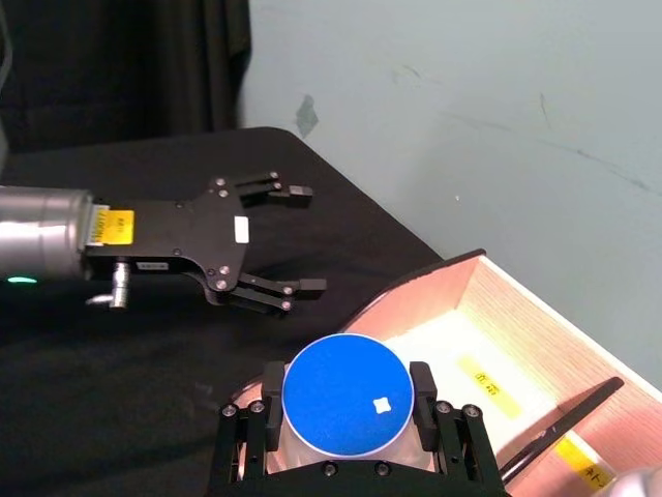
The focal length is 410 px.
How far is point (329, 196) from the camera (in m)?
0.59
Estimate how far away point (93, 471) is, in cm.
27.0
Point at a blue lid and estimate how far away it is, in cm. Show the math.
Position in the image: (348, 390)
Edge pixels: (283, 395), (413, 395)
Span in the image = 413 - 283 = 130 px
Real span ≈ 4.8 cm
Depth = focal length * real span / span in the image = 410 * 4.8 / 130 = 15.1 cm
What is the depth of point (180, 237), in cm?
25.8
